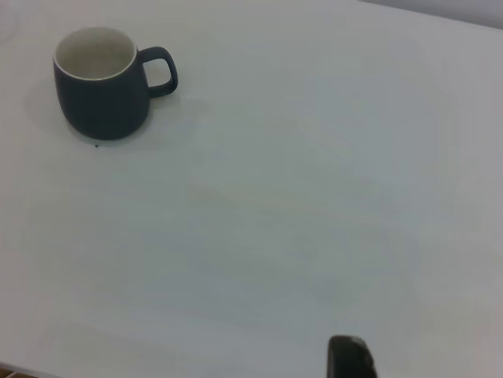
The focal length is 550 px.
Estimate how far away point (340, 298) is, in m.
0.51
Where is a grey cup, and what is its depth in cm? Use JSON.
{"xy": [104, 86], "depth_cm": 53.0}
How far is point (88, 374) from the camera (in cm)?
46.6
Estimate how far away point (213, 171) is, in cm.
58.0
